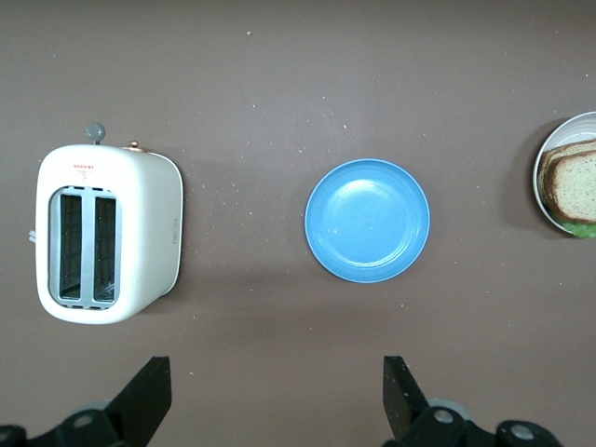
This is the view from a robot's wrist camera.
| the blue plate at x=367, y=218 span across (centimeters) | 19.8 |
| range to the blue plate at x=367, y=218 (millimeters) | 590 |
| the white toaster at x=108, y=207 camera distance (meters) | 0.447 |
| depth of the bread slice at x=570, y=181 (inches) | 22.2 |
